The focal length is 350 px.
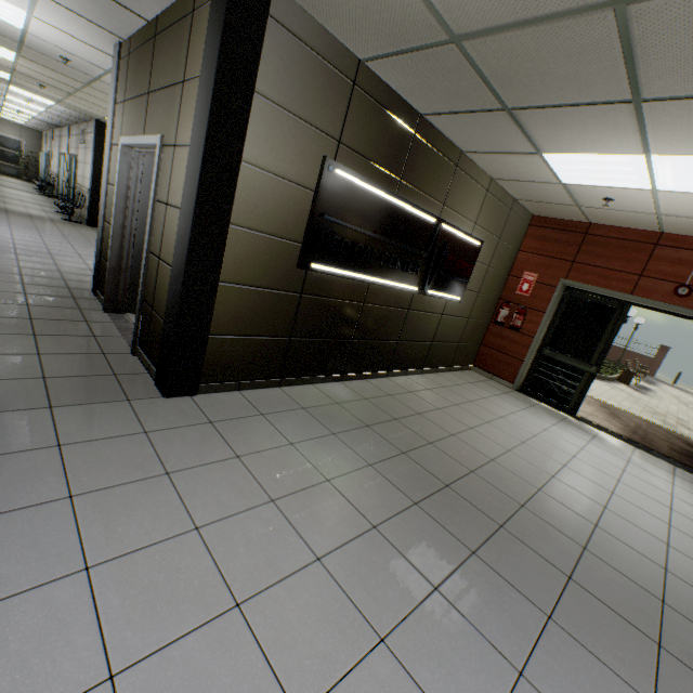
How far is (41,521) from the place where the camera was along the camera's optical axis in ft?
5.69

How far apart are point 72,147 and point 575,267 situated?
61.8 ft

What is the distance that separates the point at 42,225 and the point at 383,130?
34.2 feet

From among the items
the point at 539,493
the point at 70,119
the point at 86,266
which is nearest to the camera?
the point at 539,493

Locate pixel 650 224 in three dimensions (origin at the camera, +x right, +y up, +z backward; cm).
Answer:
(458, 184, -522)

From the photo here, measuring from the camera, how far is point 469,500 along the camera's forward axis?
2934 mm

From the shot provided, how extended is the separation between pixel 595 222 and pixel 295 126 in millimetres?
5589

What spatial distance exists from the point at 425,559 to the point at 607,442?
4.90 meters

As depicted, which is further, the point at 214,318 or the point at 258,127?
the point at 214,318

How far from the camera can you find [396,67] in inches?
120

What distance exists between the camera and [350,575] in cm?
194

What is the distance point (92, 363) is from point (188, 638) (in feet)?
9.15

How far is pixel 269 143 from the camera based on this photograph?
2.88 metres

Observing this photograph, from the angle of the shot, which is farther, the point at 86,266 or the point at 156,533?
the point at 86,266

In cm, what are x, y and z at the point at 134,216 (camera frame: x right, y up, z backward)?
(-272, 168, -445)

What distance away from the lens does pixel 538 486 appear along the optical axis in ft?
11.5

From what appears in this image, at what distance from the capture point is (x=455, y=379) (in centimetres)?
645

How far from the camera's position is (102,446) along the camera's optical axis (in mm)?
2332

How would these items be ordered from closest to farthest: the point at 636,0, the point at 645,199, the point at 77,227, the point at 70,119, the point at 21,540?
1. the point at 21,540
2. the point at 636,0
3. the point at 645,199
4. the point at 77,227
5. the point at 70,119

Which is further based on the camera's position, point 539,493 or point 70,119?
point 70,119

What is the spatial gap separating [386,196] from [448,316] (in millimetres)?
2795

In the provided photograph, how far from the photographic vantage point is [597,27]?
2029 mm

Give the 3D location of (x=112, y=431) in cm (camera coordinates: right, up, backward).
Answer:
(-169, -61, -250)
